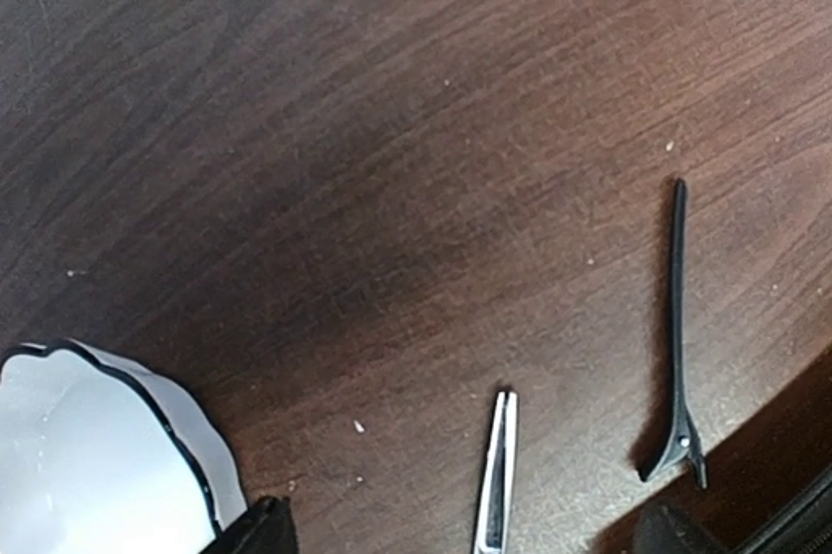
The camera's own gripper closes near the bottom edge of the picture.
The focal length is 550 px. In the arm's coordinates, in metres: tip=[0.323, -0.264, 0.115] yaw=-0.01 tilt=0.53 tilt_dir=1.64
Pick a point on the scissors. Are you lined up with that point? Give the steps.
Scissors: pixel (499, 477)
Spot straight below the gripper: (478, 421)
Gap right in the picture ≈ 0.008 m
Gap up in the picture ≈ -0.022 m
Picture right, in the arm's axes = (cos(yaw), sin(yaw)) = (cos(-0.01), sin(-0.01)) = (1.000, -0.010)
Picture up, in the arm's axes = (-sin(yaw), cos(yaw)) = (0.010, 1.000)
Move = gap right · picture right + gap up · picture up = 0.008 · (1.000, -0.010) + (-0.022) · (0.010, 1.000) = (0.008, -0.022) m
Goal = tip + move = (0.323, -0.264) + (0.008, -0.022) = (0.331, -0.286) m
Length of the move = √(0.008² + (-0.022)²) = 0.023 m
Lined up (within 0.02 m)? 0.023 ≥ 0.02, so no
